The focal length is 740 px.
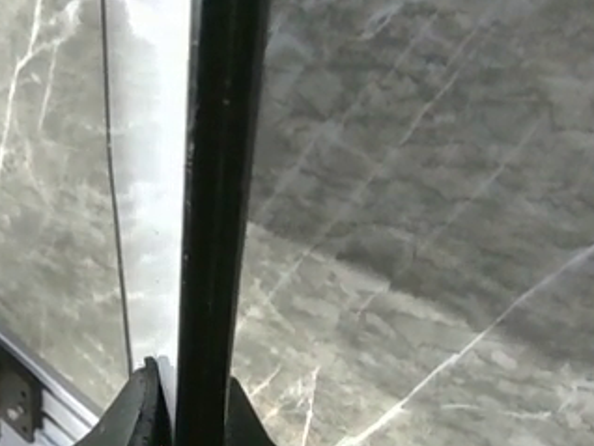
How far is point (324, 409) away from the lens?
0.359 meters

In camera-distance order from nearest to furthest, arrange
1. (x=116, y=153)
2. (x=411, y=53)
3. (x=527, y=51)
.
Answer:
(x=527, y=51)
(x=411, y=53)
(x=116, y=153)

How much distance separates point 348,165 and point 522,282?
0.082 meters

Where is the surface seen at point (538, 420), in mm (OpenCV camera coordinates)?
(93, 77, 289)

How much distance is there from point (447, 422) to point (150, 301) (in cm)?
18.1

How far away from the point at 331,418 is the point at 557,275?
14.0 cm

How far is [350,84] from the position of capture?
29.5 centimetres

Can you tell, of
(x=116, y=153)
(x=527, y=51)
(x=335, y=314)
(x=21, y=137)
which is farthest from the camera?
(x=21, y=137)

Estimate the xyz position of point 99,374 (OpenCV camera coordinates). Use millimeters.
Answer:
(-134, 102, 481)

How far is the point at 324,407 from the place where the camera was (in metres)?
0.359

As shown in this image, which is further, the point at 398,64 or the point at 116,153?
the point at 116,153

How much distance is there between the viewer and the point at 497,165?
0.269m

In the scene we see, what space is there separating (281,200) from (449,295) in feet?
0.283

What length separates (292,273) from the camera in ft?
1.129

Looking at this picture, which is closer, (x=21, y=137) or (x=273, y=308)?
(x=273, y=308)

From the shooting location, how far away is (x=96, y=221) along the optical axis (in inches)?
16.84

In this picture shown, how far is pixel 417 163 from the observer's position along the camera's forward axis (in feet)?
0.943

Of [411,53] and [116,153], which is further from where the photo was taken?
[116,153]

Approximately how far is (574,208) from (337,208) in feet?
0.316

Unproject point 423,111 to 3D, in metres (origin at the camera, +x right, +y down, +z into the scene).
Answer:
(0.045, -0.040, 0.280)

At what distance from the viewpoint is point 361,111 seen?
0.296 m

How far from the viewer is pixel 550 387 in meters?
0.282

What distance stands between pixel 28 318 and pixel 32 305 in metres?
0.017
